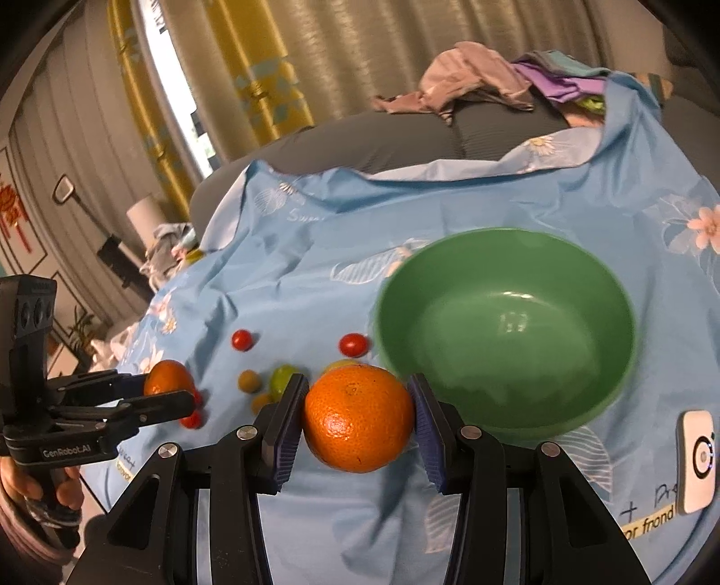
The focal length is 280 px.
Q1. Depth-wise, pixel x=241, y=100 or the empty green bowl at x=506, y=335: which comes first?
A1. the empty green bowl at x=506, y=335

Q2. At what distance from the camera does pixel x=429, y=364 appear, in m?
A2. 0.239 m

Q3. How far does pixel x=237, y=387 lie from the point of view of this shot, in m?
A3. 0.301 m

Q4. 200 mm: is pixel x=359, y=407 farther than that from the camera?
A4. nope

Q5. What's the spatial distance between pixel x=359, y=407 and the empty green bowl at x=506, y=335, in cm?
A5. 20.6 cm

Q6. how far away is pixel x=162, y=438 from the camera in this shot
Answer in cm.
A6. 25.0 cm

